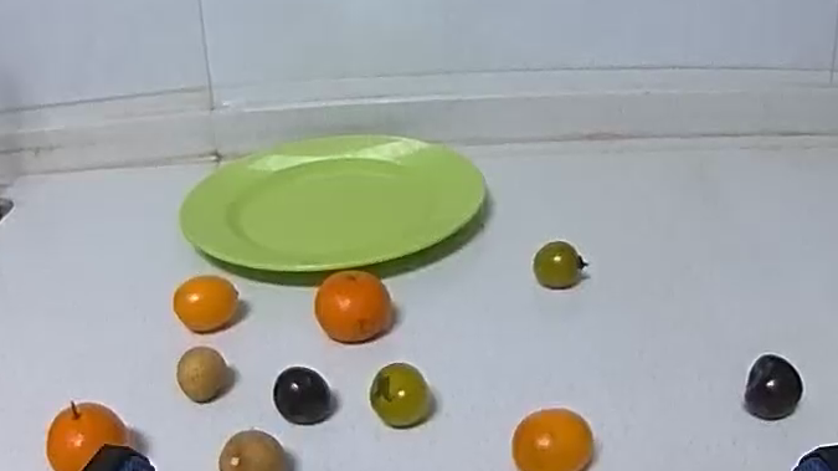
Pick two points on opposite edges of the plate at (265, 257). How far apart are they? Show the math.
Real size ≈ 21.6 cm
Edge pixels: (180, 227), (485, 186)
Size in pixels = √((485 - 180)² + (227 - 186)²) = 308 px
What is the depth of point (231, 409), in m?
0.359
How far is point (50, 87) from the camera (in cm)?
63.4
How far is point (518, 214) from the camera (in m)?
0.544
